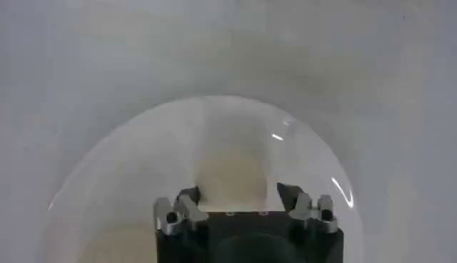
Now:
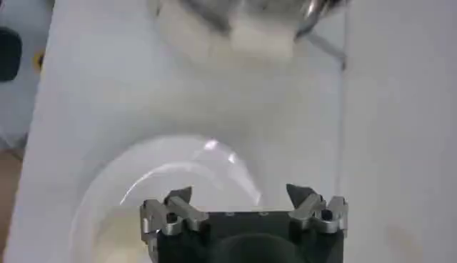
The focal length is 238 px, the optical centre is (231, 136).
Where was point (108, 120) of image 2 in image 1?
[108, 75]
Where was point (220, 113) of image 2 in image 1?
[289, 69]
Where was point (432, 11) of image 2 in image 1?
out of view
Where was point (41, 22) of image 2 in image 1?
out of view
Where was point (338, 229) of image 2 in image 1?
on the gripper
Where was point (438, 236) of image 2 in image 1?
out of view
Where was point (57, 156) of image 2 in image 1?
[26, 133]
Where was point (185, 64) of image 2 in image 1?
out of view
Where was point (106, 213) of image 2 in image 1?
[103, 227]
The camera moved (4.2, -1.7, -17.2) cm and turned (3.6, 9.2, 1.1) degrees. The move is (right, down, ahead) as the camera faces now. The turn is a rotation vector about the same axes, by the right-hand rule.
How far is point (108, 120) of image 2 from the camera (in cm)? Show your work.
Match in image 1: (108, 75)
Lens distortion: small
With the camera's turn undone = (108, 75) rotated by (-3.6, -9.2, -1.1) degrees = (56, 88)
Parallax in x = 56 − 108 = -52 px
Pixels from centre = 56 − 231 = -175 px
Depth = (focal length × move right − pixels from centre × move ahead) / parallax = (238 × 4.2 − (-175) × (-17.2)) / (-52) = (999.6 − 3010) / (-52) = -2010.4 / (-52) = 38.7 cm
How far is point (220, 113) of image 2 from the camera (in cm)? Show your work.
Match in image 1: (289, 69)
Lens distortion: small
With the camera's turn undone = (289, 69) rotated by (-3.6, -9.2, -1.1) degrees = (248, 86)
Parallax in x = 248 − 220 = 28 px
Pixels from centre = 248 − 231 = 17 px
Depth = (focal length × move right − pixels from centre × move ahead) / parallax = (238 × 4.2 − 17 × (-17.2)) / 28 = (999.6 − (-292.4)) / 28 = 1292 / 28 = 46.1 cm
